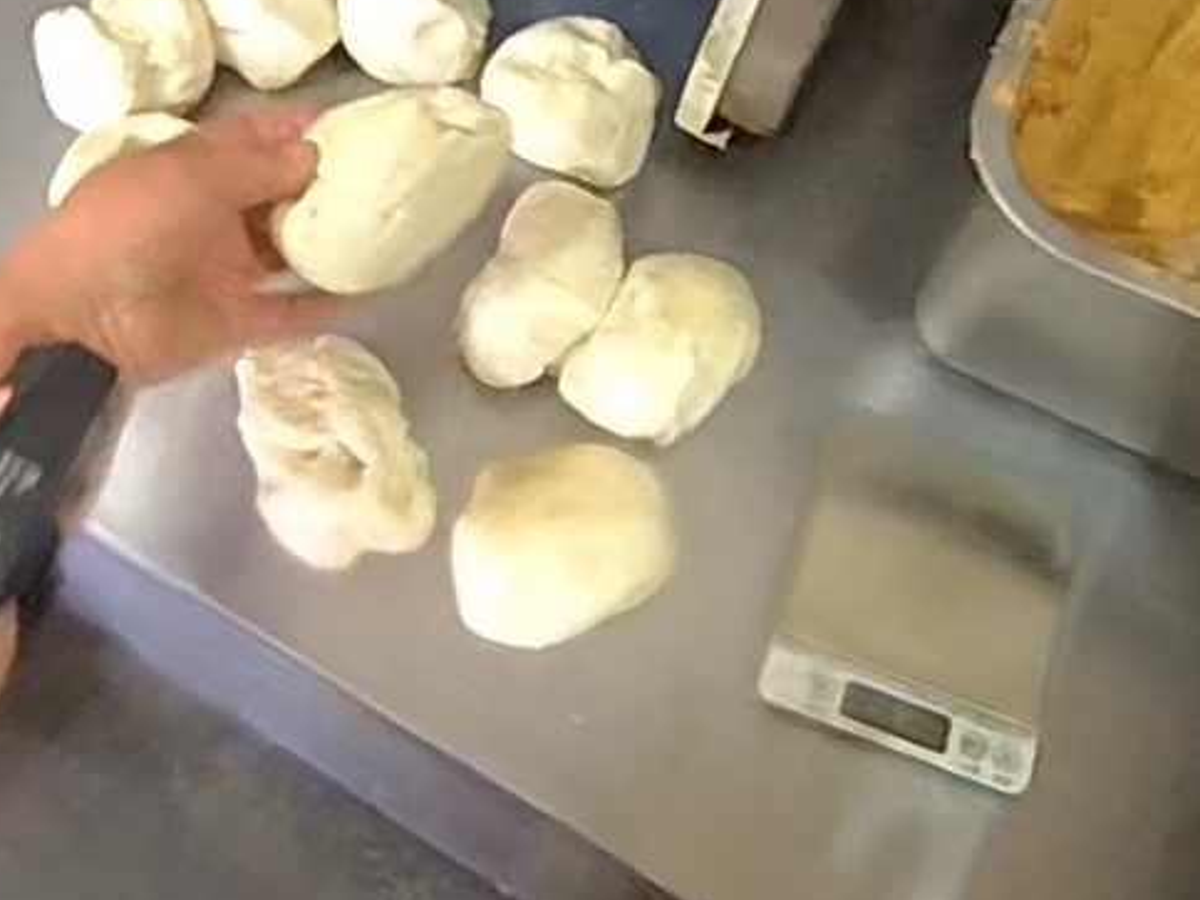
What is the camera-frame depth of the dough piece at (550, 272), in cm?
57.9
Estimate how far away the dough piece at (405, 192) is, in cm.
49.5
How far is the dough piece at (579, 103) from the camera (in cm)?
61.8
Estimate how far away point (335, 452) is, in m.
0.523
